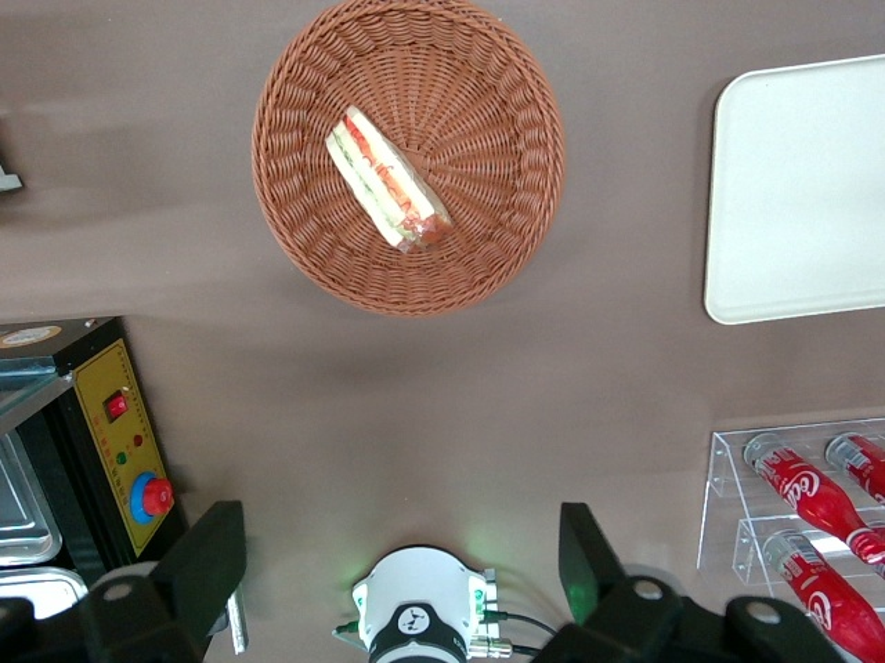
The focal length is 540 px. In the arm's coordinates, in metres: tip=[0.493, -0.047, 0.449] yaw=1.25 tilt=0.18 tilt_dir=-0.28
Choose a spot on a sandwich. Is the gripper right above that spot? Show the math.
Sandwich: pixel (389, 177)
Going straight down, the gripper lands at: (429, 249)
Offset right in the picture ≈ -0.032 m
Offset up in the picture ≈ 0.079 m
Picture right, in the arm's axes = (cos(yaw), sin(yaw)) = (cos(1.25), sin(1.25)) = (0.315, 0.949)
Picture up, in the arm's axes = (-sin(yaw), cos(yaw)) = (-0.949, 0.315)
Move = offset right × picture right + offset up × picture up = -0.032 × (0.315, 0.949) + 0.079 × (-0.949, 0.315) = (-0.085, -0.005) m
Goal = tip + move = (0.493, -0.047) + (-0.085, -0.005) = (0.408, -0.052) m
Distance to move = √((-0.085)² + (-0.005)²) = 0.085 m
Lined up (within 0.02 m)? 0.085 ≥ 0.02, so no
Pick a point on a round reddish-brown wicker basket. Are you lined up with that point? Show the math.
Round reddish-brown wicker basket: pixel (318, 249)
Going straight down, the gripper lands at: (429, 249)
Offset right in the picture ≈ -0.113 m
Offset up in the picture ≈ 0.006 m
Picture right, in the arm's axes = (cos(yaw), sin(yaw)) = (cos(1.25), sin(1.25)) = (0.315, 0.949)
Picture up, in the arm's axes = (-sin(yaw), cos(yaw)) = (-0.949, 0.315)
Move = offset right × picture right + offset up × picture up = -0.113 × (0.315, 0.949) + 0.006 × (-0.949, 0.315) = (-0.041, -0.105) m
Goal = tip + move = (0.493, -0.047) + (-0.041, -0.105) = (0.452, -0.152) m
Distance to move = √((-0.041)² + (-0.105)²) = 0.113 m
Lined up (within 0.02 m)? 0.113 ≥ 0.02, so no
